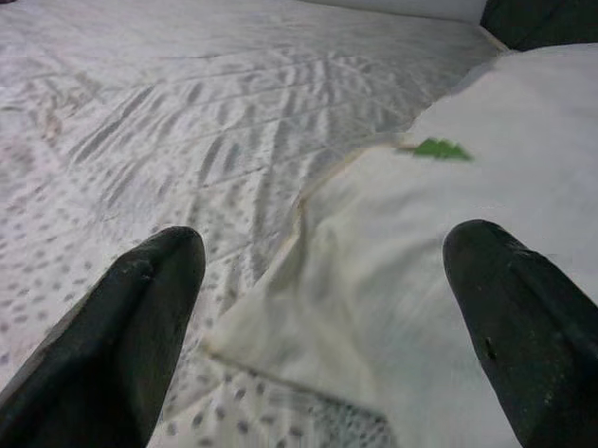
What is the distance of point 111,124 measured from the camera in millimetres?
484

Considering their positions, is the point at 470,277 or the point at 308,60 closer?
the point at 470,277

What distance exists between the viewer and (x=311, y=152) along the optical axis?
485 millimetres

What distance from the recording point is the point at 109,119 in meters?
0.494

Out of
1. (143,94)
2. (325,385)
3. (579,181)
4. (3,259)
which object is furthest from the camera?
(143,94)

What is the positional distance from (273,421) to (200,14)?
36.46 inches

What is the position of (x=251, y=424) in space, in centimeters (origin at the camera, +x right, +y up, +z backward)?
(-2.9, -12.2, -23.3)

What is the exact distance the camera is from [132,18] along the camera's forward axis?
81.8cm

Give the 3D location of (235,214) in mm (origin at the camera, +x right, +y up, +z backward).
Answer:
(-63, 9, -380)

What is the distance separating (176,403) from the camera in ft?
0.779

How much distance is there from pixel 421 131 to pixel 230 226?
0.619ft

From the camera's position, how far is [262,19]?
91.7 centimetres

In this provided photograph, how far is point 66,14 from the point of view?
0.795 metres

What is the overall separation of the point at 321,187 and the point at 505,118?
0.469 feet

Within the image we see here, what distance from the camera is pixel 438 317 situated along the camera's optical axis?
20.7 cm

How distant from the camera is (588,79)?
305 millimetres

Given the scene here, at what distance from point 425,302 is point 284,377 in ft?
0.356

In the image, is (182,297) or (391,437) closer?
(182,297)

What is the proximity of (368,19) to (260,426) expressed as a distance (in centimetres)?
107.1

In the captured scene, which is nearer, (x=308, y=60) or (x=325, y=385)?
(x=325, y=385)

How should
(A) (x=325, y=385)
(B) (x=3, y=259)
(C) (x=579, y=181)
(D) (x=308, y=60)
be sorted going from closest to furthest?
(C) (x=579, y=181) < (A) (x=325, y=385) < (B) (x=3, y=259) < (D) (x=308, y=60)

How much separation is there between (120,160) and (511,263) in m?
0.436

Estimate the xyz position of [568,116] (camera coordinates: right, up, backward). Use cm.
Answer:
(18.5, 7.5, -26.1)
